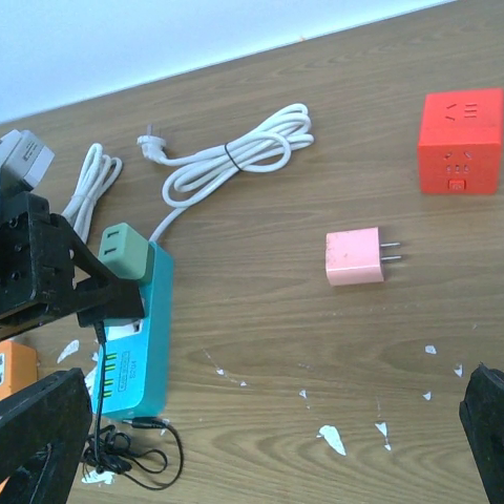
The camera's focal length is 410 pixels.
Query: With pixel x growing to the right, is the x of the plug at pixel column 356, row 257 minus the x of the red cube at pixel column 461, row 121 positive or negative?
Result: negative
Query: To blur out the plug for privacy, which half of the image can stay sharp, left or right?
Result: left
Query: Suppose someone exchanges the positions of the red cube at pixel column 461, row 121 and the teal power strip; where would the teal power strip sit relative to the red cube at pixel column 461, row 121 in the photo, left or right?
Result: right
Query: If the teal power strip were dragged vertically to the bottom of the photo, would the bottom-left quarter contain it?
Result: yes
